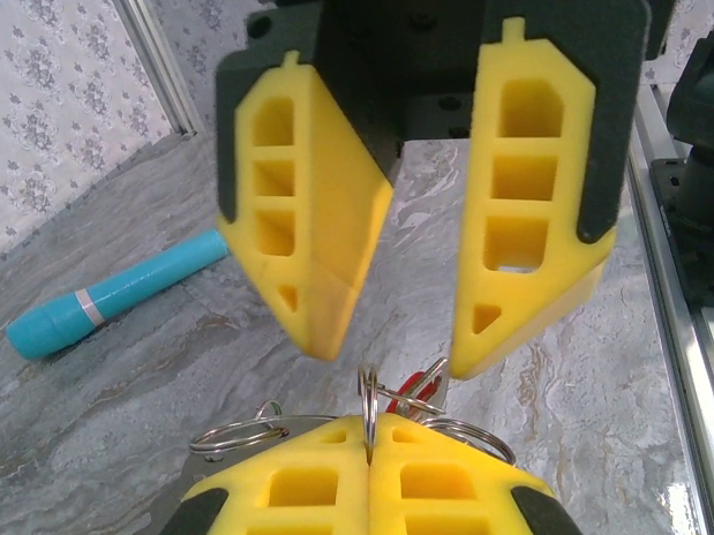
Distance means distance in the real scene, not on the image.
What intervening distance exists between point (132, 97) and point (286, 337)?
61.3 cm

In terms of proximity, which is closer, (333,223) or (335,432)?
(335,432)

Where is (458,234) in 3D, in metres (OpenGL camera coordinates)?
(0.098, 0.032, -0.436)

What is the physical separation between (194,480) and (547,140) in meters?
0.305

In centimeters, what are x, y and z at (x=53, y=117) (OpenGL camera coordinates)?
(-43.2, 21.4, -64.2)

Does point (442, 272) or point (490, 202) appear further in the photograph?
point (442, 272)

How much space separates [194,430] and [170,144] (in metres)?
0.576

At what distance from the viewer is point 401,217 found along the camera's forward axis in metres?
0.475

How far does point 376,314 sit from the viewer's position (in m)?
0.376

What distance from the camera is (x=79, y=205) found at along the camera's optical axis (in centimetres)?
64.7

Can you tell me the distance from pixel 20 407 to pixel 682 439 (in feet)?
1.581

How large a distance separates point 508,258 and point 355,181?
0.146 ft

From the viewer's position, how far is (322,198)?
0.100 meters

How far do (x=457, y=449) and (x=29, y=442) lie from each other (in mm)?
394

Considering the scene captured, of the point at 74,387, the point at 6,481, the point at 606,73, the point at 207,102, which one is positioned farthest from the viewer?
the point at 207,102

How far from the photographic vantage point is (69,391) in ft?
1.231

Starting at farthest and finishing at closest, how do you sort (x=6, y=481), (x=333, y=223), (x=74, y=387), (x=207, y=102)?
(x=207, y=102) → (x=74, y=387) → (x=6, y=481) → (x=333, y=223)

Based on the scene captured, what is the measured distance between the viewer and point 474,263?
0.082m

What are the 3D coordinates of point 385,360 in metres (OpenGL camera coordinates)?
(0.022, -0.070, -0.339)

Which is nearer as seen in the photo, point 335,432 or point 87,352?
point 335,432

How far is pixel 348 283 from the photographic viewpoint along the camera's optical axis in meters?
0.115

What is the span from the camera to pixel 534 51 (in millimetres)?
77

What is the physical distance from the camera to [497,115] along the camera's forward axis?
0.260 feet
